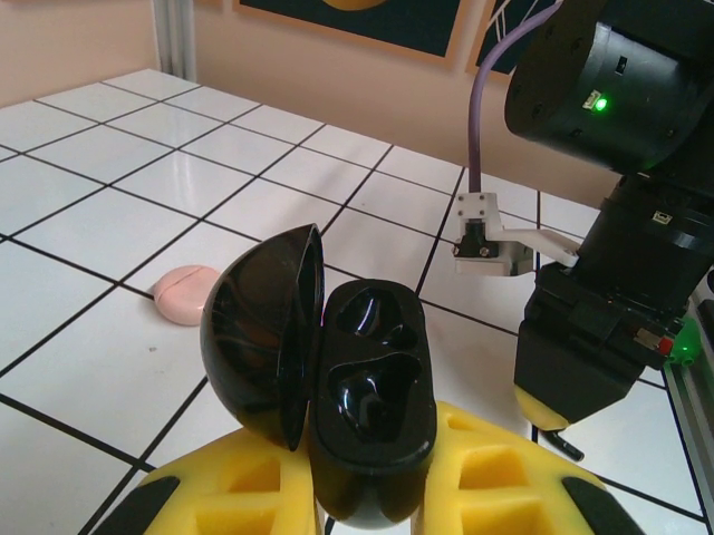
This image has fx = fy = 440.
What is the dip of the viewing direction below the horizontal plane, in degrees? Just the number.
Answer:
38
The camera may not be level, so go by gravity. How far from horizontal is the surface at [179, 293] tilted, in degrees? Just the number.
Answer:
10
